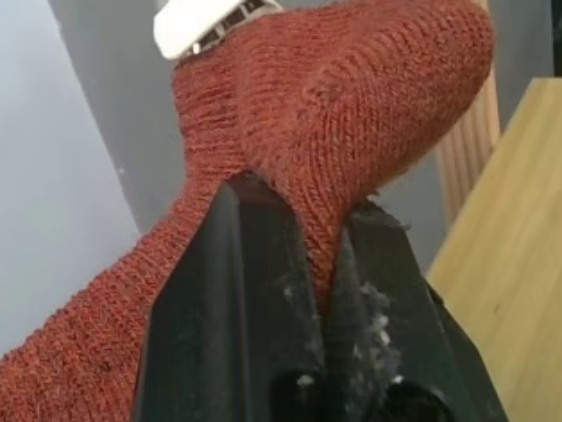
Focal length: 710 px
The estimated distance from the rust red sock located at [278, 161] to the metal clip located at [210, 9] is 2 inches.
From where the picture was taken, the spot at [265, 74] is about 4 inches away.
The spot at [108, 346] lies at a distance from the spot at [265, 74] of about 2 inches.
Depth-wise, of the metal clip located at [210, 9] and the rust red sock located at [278, 161], the nearer is the rust red sock.
From where the picture was taken, the spot at [158, 328] is about 3 inches away.
The distance between the camera and the spot at [197, 18] comes out to 5 inches.
